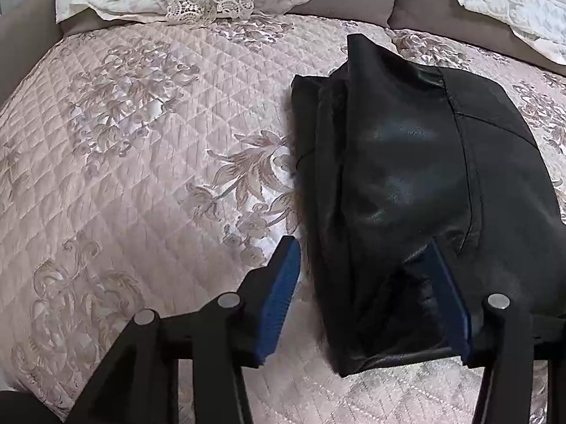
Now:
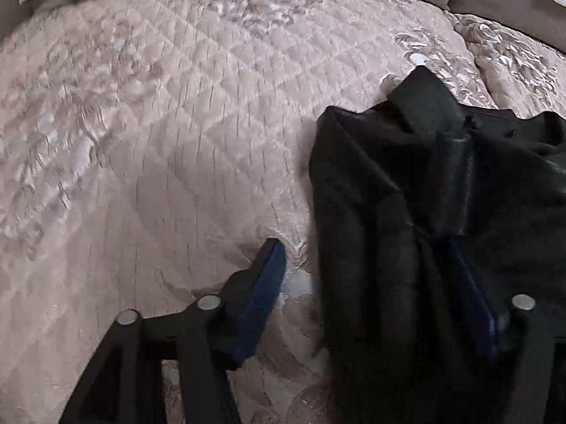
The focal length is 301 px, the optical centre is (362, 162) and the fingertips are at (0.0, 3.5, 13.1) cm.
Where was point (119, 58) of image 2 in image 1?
[166, 63]
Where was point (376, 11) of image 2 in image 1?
[330, 32]
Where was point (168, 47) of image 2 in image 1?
[199, 57]
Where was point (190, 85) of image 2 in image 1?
[218, 76]
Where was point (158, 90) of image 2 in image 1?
[199, 79]
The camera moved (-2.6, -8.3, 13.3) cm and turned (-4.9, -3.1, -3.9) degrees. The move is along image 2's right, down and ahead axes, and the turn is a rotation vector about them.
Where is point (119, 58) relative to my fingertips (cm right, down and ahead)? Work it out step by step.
In image 1: (166, 63)
Lens distortion: too large to triangulate
Estimated depth: about 16.7 cm
Right of the camera: about -18.9 cm
Down from the camera: about -8.1 cm
Offset = (right, down, depth) - fingertips = (-18.9, -8.1, 16.7) - (0.0, 3.5, 13.1) = (-18.9, -11.6, 3.6) cm
Is that point where the fingertips would close? no
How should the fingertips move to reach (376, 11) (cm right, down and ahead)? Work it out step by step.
In image 1: (330, 32)
Lens distortion: too large to triangulate
Estimated depth: about 29.0 cm
Right of the camera: about 1.5 cm
Down from the camera: about -15.9 cm
Offset = (right, down, depth) - fingertips = (1.5, -15.9, 29.0) - (0.0, 3.5, 13.1) = (1.5, -19.4, 15.9) cm
Is that point where the fingertips would close? no
